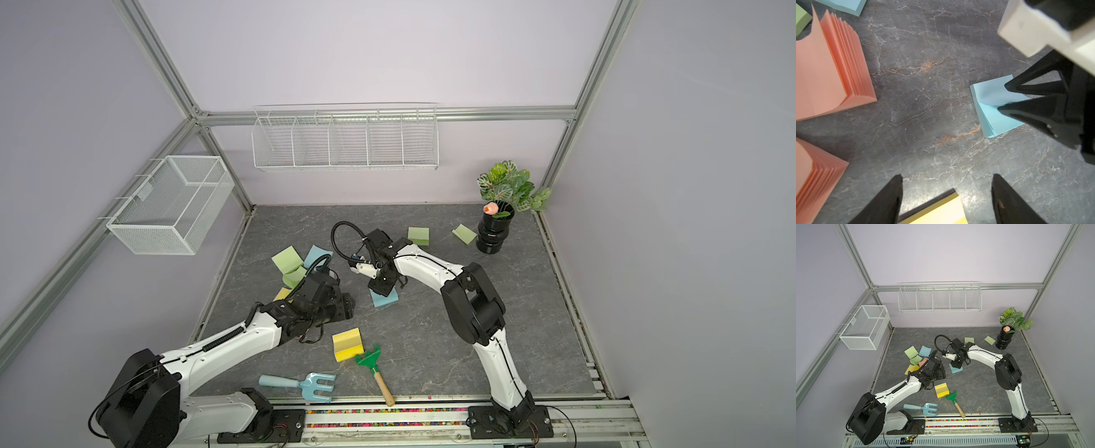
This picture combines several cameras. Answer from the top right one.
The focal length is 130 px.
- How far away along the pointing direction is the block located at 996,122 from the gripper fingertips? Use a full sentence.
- The approach depth from the fingertips to the block located at 996,122 is about 0.086 meters.
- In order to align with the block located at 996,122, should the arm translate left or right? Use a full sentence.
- The lateral correction needed for the block located at 996,122 is to the right.
